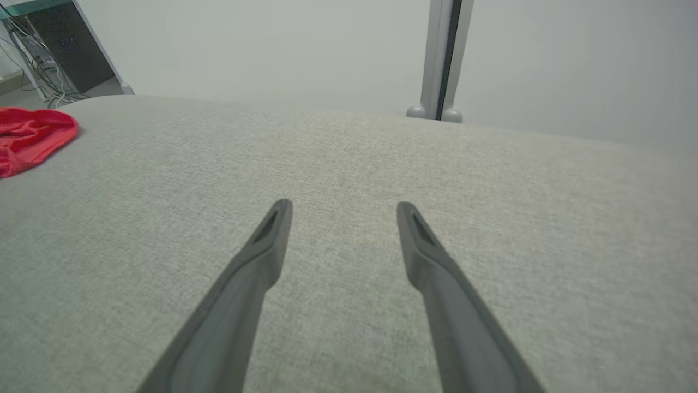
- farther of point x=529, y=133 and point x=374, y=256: point x=529, y=133
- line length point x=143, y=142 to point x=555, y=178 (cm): 36.9
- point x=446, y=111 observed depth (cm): 52.5
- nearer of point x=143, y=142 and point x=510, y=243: point x=510, y=243
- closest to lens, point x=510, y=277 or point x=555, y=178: point x=510, y=277
